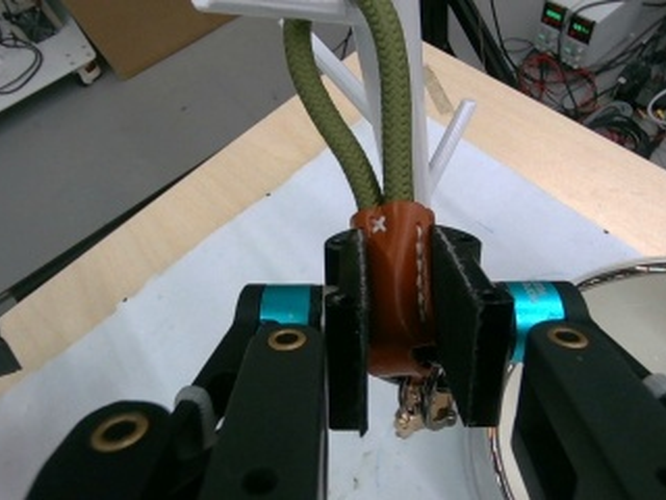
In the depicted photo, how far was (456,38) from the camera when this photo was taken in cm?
130.7

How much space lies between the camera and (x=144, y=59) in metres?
1.53

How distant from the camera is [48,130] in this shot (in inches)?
58.56

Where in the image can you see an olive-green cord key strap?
(396, 290)

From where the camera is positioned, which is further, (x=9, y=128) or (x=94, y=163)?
(x=9, y=128)

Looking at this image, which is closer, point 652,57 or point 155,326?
point 155,326

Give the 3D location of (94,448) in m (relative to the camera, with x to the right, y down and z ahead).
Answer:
(-0.027, 0.023, 0.053)

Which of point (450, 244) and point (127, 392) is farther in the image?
point (127, 392)

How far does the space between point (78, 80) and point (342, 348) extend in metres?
1.86

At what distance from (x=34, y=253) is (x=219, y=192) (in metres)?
1.11

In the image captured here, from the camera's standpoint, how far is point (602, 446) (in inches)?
1.88

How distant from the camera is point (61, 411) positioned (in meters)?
0.29

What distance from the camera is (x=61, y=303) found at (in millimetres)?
359

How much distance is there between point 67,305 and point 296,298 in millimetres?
339

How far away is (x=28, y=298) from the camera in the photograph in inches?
14.55

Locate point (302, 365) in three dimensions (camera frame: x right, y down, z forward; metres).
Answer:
(-0.004, 0.016, 0.062)

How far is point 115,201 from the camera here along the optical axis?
4.175 ft

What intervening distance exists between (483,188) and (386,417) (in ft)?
0.54
